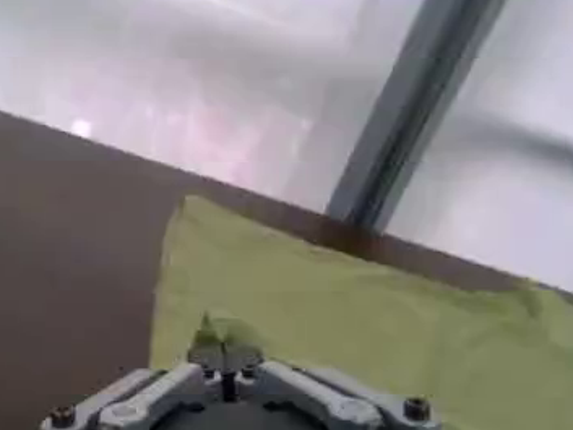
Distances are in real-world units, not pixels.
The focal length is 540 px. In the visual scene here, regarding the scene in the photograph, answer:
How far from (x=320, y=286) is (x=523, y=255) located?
1.805ft

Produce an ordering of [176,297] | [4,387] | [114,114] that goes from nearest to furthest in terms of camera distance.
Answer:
[4,387], [176,297], [114,114]

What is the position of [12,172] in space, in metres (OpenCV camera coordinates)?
(-0.246, -0.038, 0.449)

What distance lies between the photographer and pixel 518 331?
0.509m

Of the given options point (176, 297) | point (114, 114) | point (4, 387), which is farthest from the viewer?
point (114, 114)

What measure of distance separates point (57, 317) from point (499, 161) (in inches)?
26.77

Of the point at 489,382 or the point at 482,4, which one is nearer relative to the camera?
the point at 489,382

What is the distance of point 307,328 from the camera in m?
0.408

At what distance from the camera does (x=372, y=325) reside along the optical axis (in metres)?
0.438

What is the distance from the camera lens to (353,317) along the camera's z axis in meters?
0.439

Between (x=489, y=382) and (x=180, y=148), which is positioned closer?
(x=489, y=382)

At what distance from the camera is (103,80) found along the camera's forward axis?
26.47 inches

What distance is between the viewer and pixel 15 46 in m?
0.634

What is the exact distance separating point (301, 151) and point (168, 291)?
0.416 meters

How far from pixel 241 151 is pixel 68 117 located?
23.8 centimetres

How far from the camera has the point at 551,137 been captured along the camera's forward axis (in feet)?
2.665

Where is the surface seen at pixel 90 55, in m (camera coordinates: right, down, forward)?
(-0.251, -0.204, 0.656)

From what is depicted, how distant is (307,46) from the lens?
0.703 m

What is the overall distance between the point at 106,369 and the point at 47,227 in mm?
151

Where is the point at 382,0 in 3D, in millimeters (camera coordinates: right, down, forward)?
(114, -265, 694)

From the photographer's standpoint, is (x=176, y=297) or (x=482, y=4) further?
(x=482, y=4)

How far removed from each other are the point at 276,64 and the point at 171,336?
0.454 m

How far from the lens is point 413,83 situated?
75.4 cm
